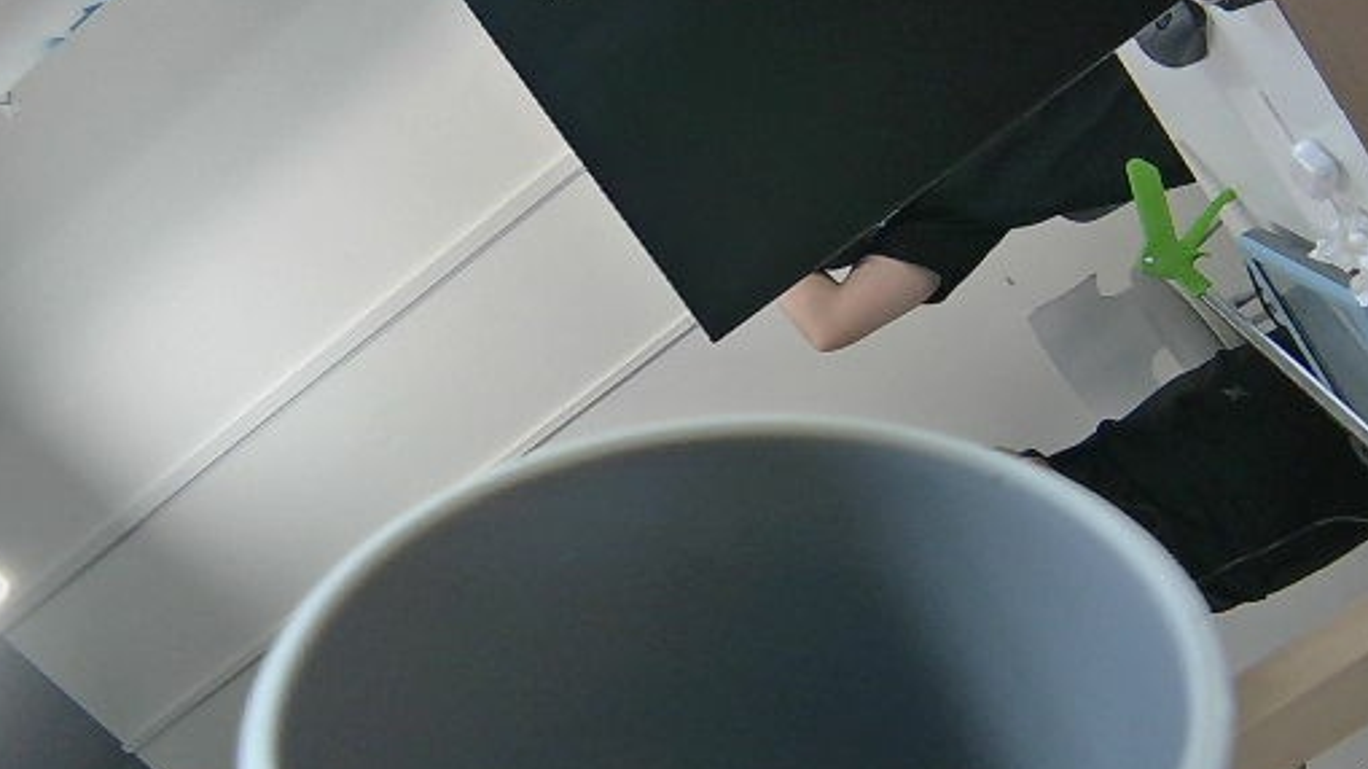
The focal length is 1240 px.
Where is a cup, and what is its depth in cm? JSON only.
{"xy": [732, 719], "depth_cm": 15.8}
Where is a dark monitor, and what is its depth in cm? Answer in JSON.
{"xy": [767, 41], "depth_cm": 69.3}
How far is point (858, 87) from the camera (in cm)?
68.7
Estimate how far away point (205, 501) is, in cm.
285.4
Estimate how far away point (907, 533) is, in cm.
14.4
